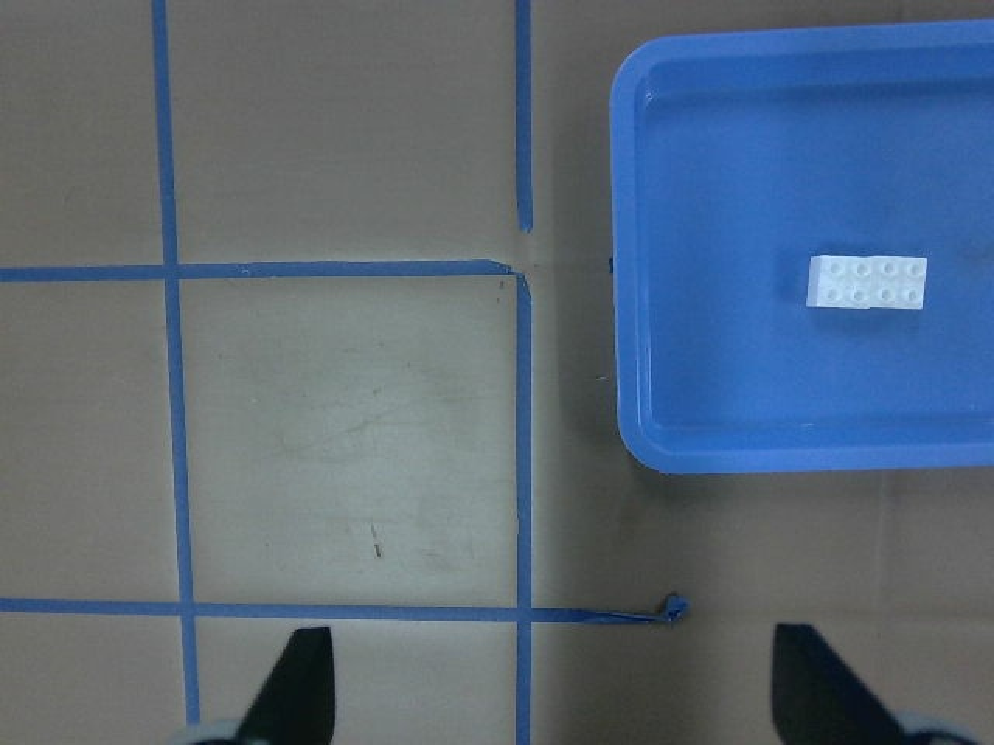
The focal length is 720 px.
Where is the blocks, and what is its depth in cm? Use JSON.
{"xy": [868, 280], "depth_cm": 44.5}
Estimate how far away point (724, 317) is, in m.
0.47
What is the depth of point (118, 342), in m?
0.50
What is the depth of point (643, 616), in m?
0.49
